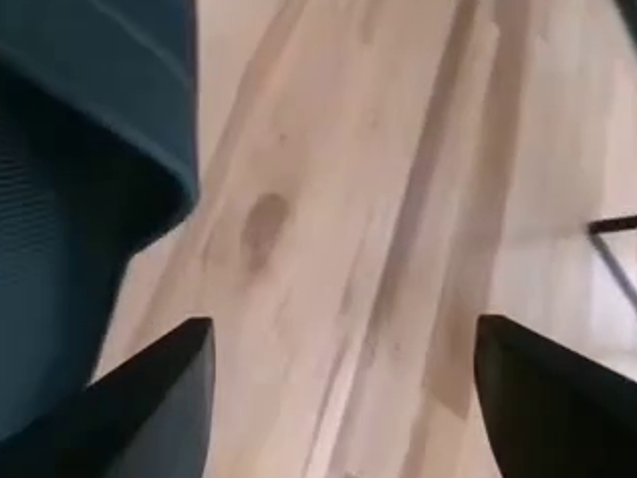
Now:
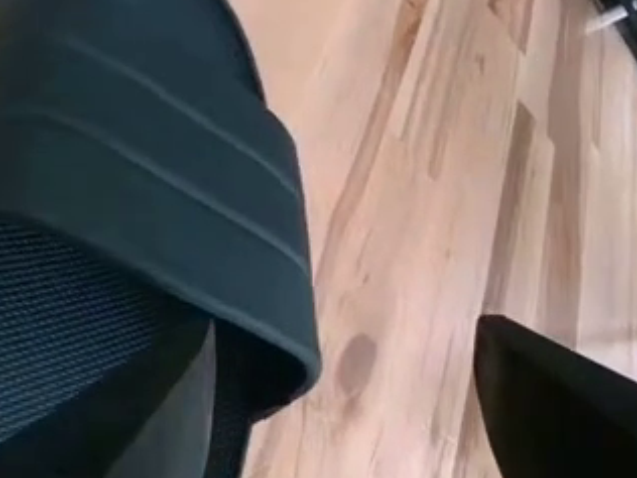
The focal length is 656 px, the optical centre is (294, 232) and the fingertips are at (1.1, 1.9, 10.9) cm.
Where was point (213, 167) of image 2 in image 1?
out of view
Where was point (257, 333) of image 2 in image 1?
[132, 142]
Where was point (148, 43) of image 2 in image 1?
out of view
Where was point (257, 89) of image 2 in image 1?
out of view
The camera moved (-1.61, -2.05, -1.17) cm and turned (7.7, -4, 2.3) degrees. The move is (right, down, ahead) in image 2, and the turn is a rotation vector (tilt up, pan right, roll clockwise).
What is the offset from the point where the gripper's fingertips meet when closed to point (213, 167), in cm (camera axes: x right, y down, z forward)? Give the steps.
Same point in image 1: out of view, so can't triangulate
Estimated depth ~ 14.3 cm
Right of the camera = (x - centre x) * depth / focal length = (213 - 294) * 14.3 / 656 = -1.8 cm
Down from the camera = (y - centre y) * depth / focal length = (167 - 232) * 14.3 / 656 = -1.4 cm
From the fingertips = (right, down, depth) - fingertips = (-1.8, -1.4, 14.3) - (1.1, 1.9, 10.9) = (-2.9, -3.3, 3.4) cm
Would the fingertips close on that exact spot? no
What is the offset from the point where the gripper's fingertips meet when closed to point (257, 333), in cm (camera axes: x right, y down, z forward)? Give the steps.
Same point in image 1: (132, 142)
Lens distortion: small
With the camera's turn undone = (132, 142) rotated by (-7.7, 4, -2.3) degrees = (179, 237)
Disparity in y = 237 - 333 = -96 px
Pixels from centre = 237 - 232 = 5 px
Depth = (focal length * move down - pixels from centre * move ahead) / disparity = (656 * (-2.05) - 5 * (-1.17)) / (-96) = (-1344.8 - (-5.85)) / (-96) = -1338.95 / (-96) = 13.9 cm
Right of the camera = (x - centre x) * depth / focal length = (257 - 294) * 13.9 / 656 = -0.8 cm
Down from the camera = (y - centre y) * depth / focal length = (333 - 232) * 13.9 / 656 = 2.1 cm
From the fingertips = (right, down, depth) - fingertips = (-0.8, 2.1, 13.9) - (1.1, 1.9, 10.9) = (-1.9, 0.2, 3.0) cm
Would the fingertips close on that exact spot? no
